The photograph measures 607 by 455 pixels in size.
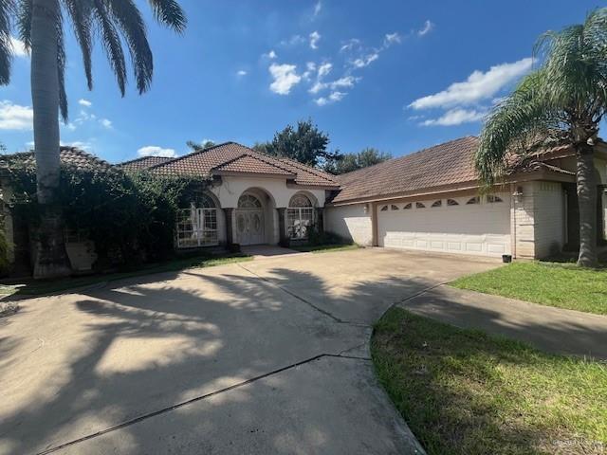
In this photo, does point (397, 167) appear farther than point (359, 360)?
Yes

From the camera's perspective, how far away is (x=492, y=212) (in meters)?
11.1

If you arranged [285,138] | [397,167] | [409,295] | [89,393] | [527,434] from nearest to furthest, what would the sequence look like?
[527,434]
[89,393]
[409,295]
[397,167]
[285,138]

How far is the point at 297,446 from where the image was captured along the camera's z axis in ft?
7.72

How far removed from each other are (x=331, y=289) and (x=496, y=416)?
15.5 ft

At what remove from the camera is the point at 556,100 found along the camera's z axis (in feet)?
24.8

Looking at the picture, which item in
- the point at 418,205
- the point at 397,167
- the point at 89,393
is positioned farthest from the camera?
the point at 397,167

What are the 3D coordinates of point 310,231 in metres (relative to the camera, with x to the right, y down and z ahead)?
(0.47, 0.28, 18.98)

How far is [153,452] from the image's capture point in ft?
7.57

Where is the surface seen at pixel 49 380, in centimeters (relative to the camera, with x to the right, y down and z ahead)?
(-302, 183, 346)

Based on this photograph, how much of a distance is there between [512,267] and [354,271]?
492 cm

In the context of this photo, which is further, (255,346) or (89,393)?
(255,346)

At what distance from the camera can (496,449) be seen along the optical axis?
2.29m

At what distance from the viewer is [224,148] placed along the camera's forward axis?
21047 mm

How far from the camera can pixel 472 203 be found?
1173 centimetres

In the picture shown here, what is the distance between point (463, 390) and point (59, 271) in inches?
460

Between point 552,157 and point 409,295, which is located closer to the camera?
point 409,295

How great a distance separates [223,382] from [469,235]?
456 inches

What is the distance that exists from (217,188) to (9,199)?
26.7 feet

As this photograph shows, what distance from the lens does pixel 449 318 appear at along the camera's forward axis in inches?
203

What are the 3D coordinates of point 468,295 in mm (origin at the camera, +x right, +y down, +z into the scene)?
(3691, 1521, 6504)

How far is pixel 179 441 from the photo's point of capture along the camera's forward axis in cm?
243

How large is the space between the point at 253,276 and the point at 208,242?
804cm
